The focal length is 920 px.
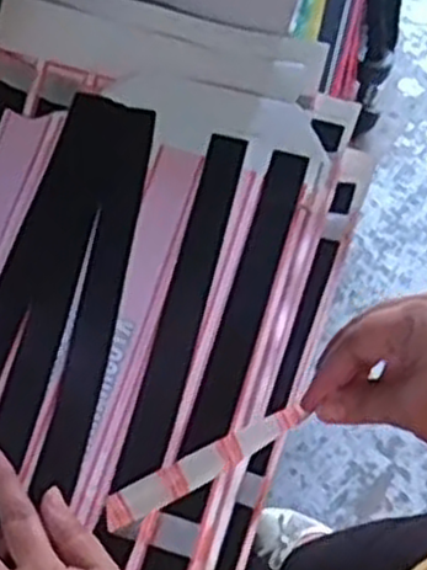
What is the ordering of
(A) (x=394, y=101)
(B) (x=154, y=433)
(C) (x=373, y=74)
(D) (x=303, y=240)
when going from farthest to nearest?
(A) (x=394, y=101) → (C) (x=373, y=74) → (D) (x=303, y=240) → (B) (x=154, y=433)

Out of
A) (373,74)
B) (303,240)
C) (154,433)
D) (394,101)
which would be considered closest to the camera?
(154,433)

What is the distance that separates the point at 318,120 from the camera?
2.009ft

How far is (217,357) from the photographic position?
55.0 cm

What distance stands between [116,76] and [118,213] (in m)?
0.10

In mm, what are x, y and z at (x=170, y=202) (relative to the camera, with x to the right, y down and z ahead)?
(-28, -53, 588)

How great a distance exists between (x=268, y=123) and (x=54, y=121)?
0.14 meters

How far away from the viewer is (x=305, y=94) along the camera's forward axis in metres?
0.61

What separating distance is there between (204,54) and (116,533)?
31.6 centimetres

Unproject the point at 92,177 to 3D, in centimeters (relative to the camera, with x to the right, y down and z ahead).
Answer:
(-7.8, -6.9, 58.8)

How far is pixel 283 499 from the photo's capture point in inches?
51.16

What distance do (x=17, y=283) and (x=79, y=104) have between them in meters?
0.13

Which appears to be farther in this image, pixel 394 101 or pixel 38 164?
pixel 394 101

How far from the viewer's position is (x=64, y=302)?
562mm

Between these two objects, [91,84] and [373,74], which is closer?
[91,84]

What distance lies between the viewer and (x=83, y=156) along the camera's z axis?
0.59 m

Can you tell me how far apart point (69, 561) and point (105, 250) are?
18.8 centimetres

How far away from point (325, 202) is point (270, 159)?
0.04 m

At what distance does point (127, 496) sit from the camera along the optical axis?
501 millimetres

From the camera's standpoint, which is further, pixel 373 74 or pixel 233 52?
pixel 373 74

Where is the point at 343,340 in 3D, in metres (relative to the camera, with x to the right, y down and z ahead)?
(0.064, 0.027, 0.461)

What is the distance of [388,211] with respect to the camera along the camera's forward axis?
1492 millimetres

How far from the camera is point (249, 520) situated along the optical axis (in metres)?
0.54
